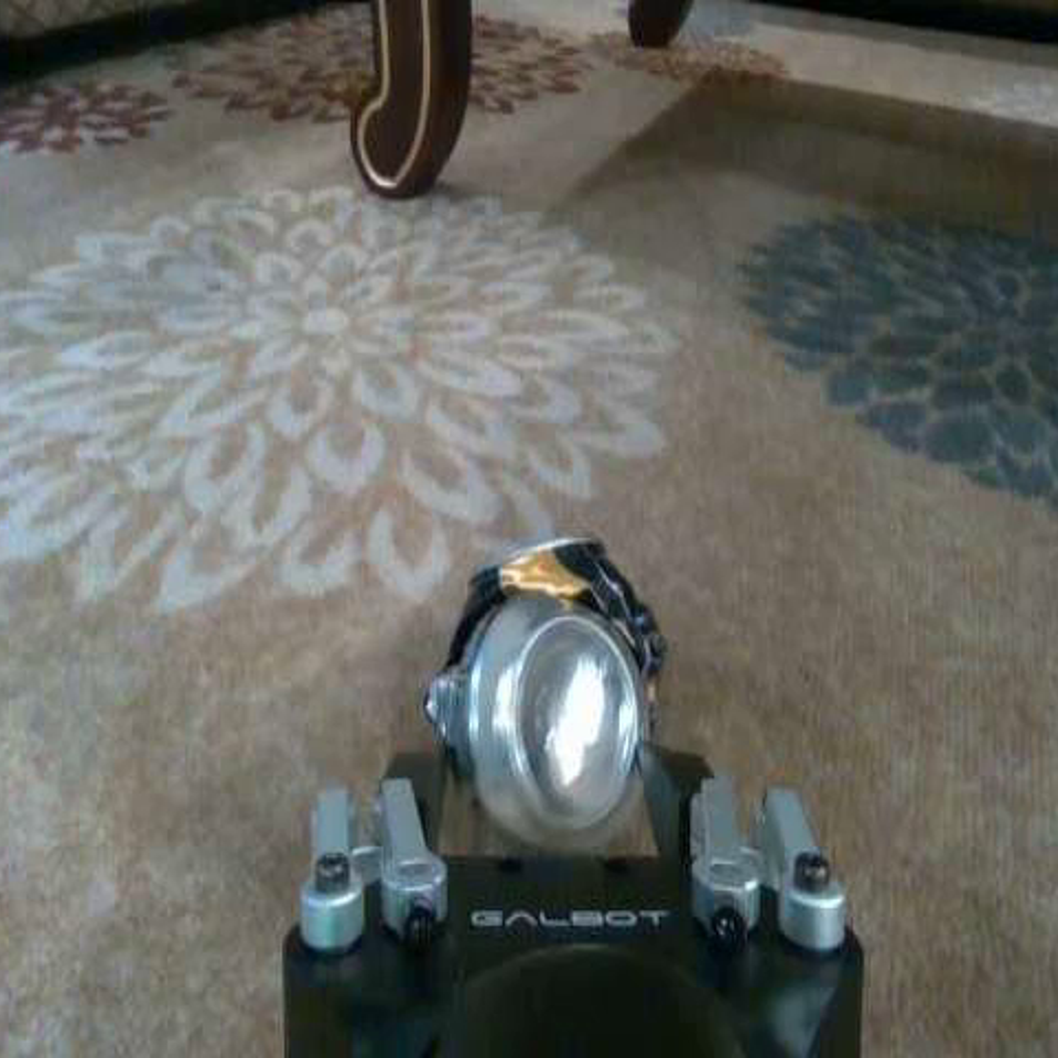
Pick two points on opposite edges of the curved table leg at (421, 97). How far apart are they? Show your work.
True size ≈ 7.9 cm
Edge pixels: (373, 89), (466, 105)
Apparent size = sqrt((466 - 373)^2 + (105 - 89)^2) = 94 px
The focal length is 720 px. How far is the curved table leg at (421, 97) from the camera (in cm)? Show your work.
Depth = focal length * true size / apparent size = 720 * 7.9 / 94 = 60.5 cm
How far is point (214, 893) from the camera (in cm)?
22.2
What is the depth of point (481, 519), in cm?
34.3
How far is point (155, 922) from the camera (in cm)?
21.5
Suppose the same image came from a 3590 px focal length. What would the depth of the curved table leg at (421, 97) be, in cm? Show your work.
Depth = focal length * true size / apparent size = 3590 * 7.9 / 94 = 301.7 cm
